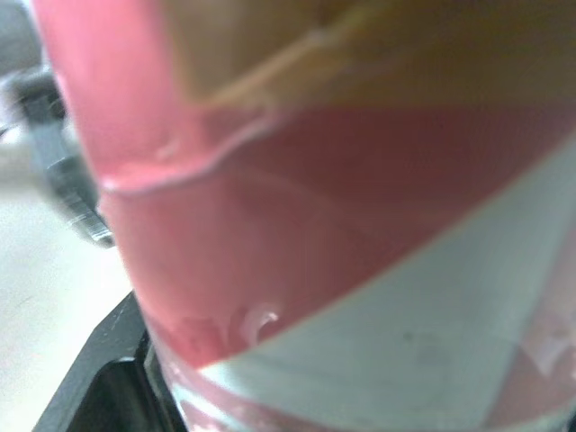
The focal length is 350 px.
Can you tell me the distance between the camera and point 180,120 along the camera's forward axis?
75mm

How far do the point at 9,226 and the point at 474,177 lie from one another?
211 mm

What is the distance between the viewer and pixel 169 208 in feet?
0.22

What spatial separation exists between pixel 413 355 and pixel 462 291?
0.01 metres

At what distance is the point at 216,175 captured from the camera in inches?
2.48

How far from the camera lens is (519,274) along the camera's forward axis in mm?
66

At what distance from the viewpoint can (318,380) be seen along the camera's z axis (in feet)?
0.17

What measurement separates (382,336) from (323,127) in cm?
3.5

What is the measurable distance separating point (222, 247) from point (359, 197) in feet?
0.08

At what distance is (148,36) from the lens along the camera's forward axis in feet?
0.22

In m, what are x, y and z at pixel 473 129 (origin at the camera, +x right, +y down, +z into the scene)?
(0.033, -0.016, 0.062)

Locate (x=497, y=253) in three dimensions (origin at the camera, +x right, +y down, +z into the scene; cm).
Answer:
(3.9, 0.7, 6.5)

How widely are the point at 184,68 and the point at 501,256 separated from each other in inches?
2.79

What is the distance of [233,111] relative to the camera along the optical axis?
0.07 m

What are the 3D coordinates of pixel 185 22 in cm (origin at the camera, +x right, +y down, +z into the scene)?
(-1.9, -3.6, 6.4)

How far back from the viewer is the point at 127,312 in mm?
62

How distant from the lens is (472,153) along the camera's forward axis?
0.207 ft

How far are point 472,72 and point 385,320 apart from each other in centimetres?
4.5
